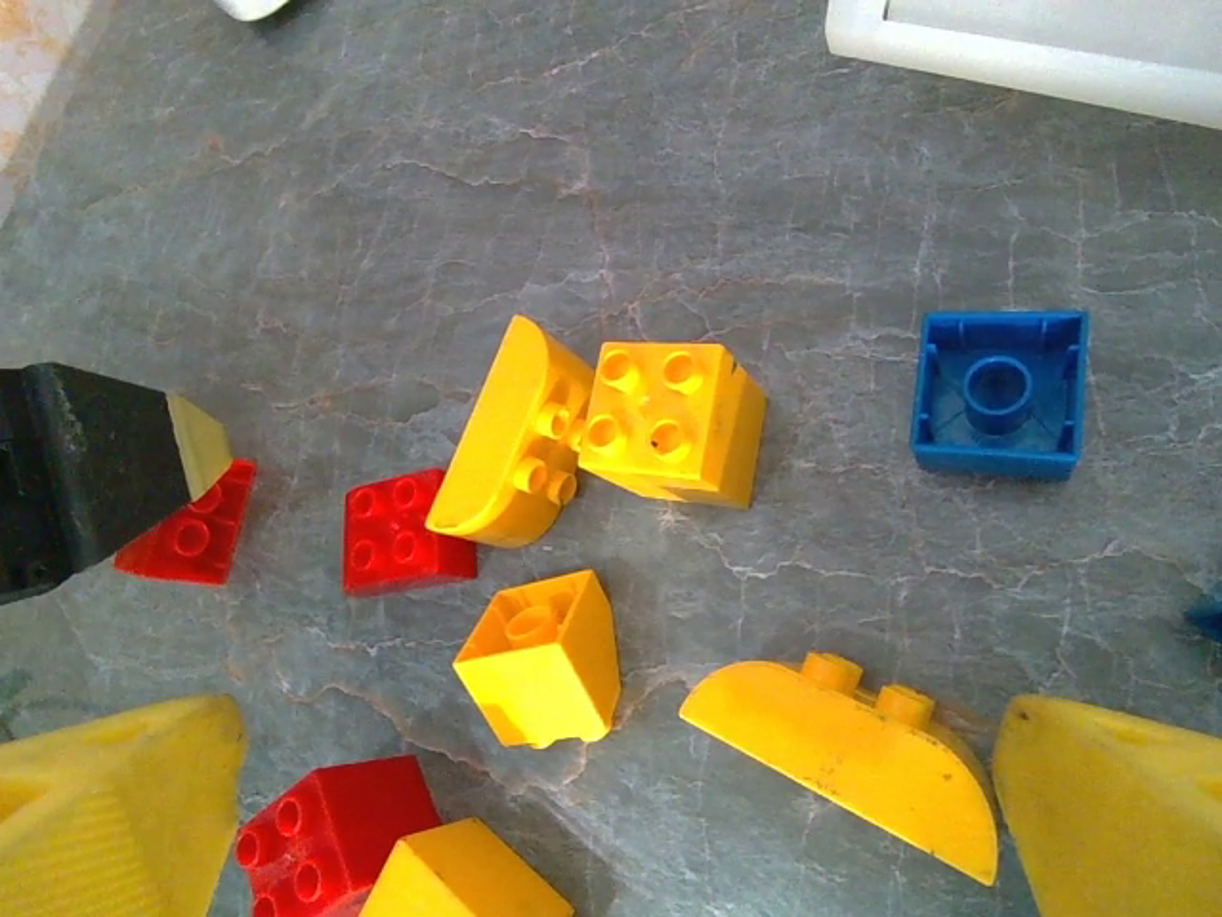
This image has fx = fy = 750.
- Which way should the camera pan to push the curved yellow lego at x=841, y=765 further from the centre of the view, right or left?
- left
- After rotating the photo 90 degrees counterclockwise, is the blue lego at x=1001, y=392 lower or higher than the yellow cube lego at x=541, y=656?
- higher
- If the arm must stay on the far side of the yellow cube lego at x=541, y=656 from the curved yellow lego at x=841, y=765, which side of the yellow cube lego at x=541, y=656 should it be on, left or right?
- left
- Swinging the camera left or right would put the blue lego at x=1001, y=392 farther from the centre of view. Which is it?
- left
